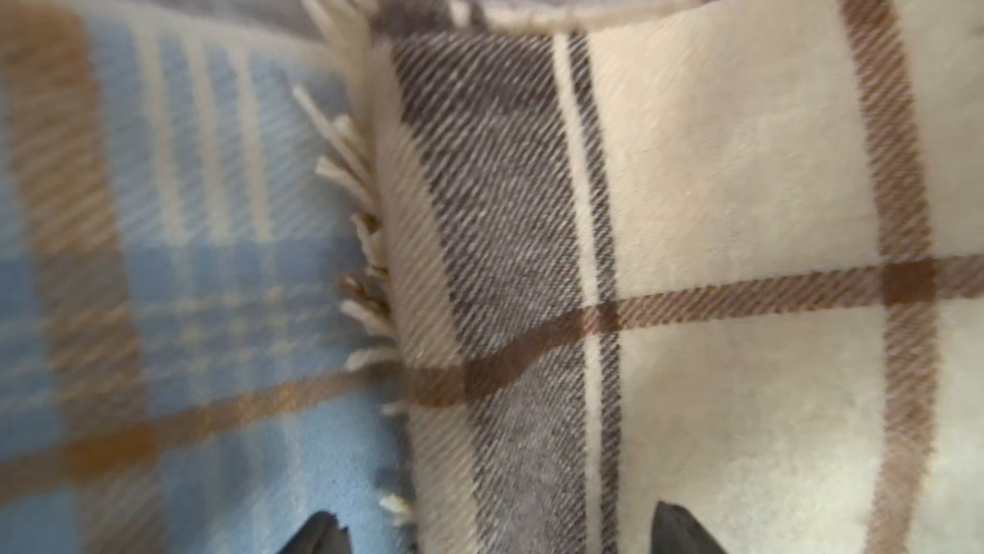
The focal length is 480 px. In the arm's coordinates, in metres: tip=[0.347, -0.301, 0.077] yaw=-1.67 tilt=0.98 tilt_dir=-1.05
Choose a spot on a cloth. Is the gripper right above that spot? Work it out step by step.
Cloth: pixel (102, 414)
Spot straight below the gripper: (374, 476)
Error right in the image ~ -0.055 m
Error up in the image ~ 0.026 m
Image right, in the arm's axes = (cos(yaw), sin(yaw)) = (cos(-1.67), sin(-1.67)) = (-0.099, -0.995)
Image up, in the arm's axes = (-sin(yaw), cos(yaw)) = (0.995, -0.099)
Move = error right * image right + error up * image up = -0.055 * (-0.099, -0.995) + 0.026 * (0.995, -0.099) = (0.031, 0.052) m
Target = tip + move = (0.347, -0.301) + (0.031, 0.052) = (0.378, -0.249) m
Distance to move = sqrt(0.031**2 + 0.052**2) = 0.061 m
Lined up (within 0.02 m)? 0.061 >= 0.02, so no
